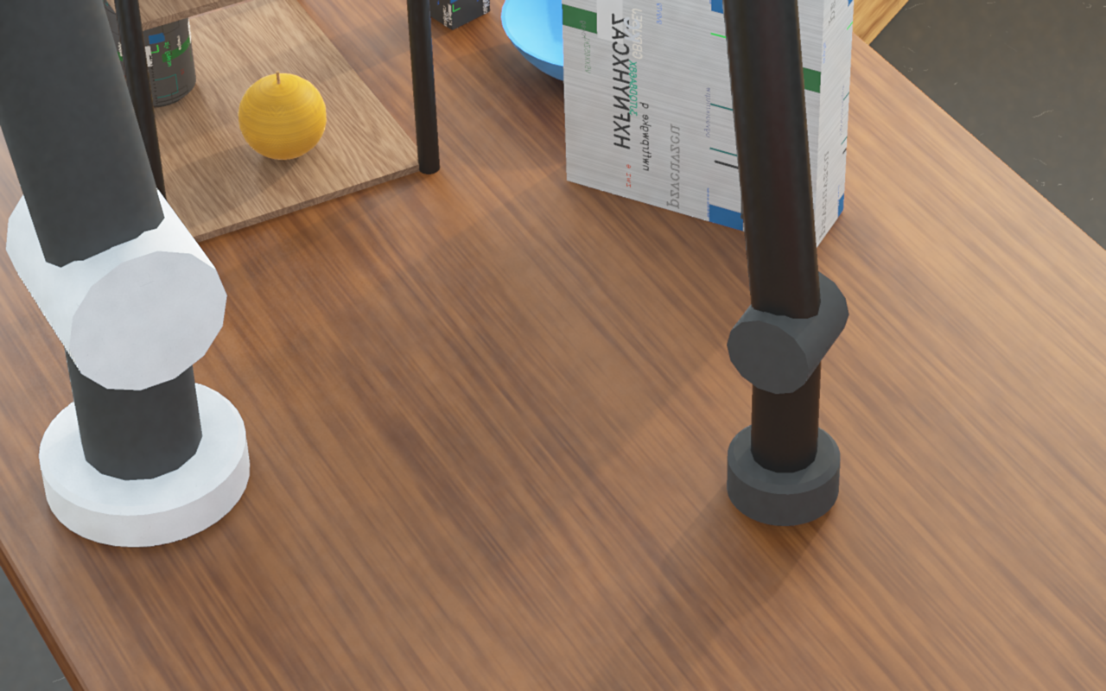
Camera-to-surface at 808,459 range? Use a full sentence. The surface at 808,459 has a depth from the camera of 1.78m.
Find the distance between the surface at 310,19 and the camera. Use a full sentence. Along the camera's viewing axis, the surface at 310,19 is 2.23m out.
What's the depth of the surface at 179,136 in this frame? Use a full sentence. Along the camera's viewing axis, the surface at 179,136 is 2.12m out.
